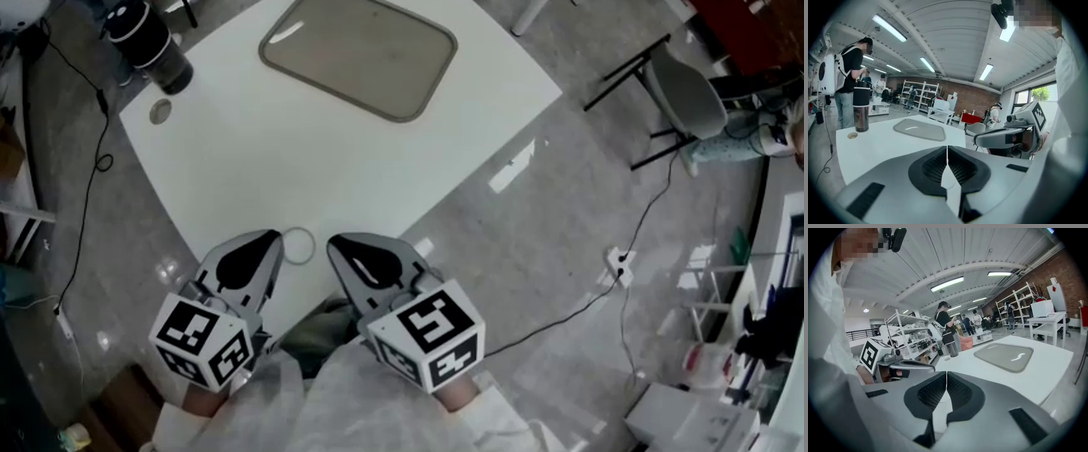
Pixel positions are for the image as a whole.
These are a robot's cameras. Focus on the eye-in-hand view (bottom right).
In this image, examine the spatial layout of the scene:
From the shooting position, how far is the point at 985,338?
8.385 feet

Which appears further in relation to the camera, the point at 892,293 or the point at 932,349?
the point at 932,349

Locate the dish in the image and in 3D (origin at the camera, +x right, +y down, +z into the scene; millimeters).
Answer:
[1003, 356], at (328, 102, 319)

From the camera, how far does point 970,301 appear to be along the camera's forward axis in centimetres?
459.8

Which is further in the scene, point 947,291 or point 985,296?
point 985,296

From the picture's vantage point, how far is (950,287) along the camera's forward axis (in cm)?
264.3

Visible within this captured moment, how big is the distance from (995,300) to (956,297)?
3749 mm

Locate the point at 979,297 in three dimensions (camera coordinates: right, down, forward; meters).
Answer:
(2.568, -3.382, 4.540)

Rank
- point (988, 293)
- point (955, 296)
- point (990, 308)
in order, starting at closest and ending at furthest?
point (955, 296) < point (988, 293) < point (990, 308)

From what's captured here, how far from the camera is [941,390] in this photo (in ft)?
0.289

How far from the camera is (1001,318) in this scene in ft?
13.223

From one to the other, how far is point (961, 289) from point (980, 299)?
214.0 centimetres

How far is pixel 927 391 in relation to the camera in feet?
0.219

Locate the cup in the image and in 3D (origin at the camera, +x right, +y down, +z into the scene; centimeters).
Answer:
[951,346], at (2.9, 5.9, 57.5)

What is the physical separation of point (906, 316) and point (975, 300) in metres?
4.662

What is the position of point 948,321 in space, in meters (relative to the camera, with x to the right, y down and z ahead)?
(0.006, -0.343, 1.253)

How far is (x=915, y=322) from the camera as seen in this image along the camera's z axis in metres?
2.755

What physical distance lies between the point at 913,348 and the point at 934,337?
38.50 inches

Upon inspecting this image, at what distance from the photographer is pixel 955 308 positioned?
4663 mm
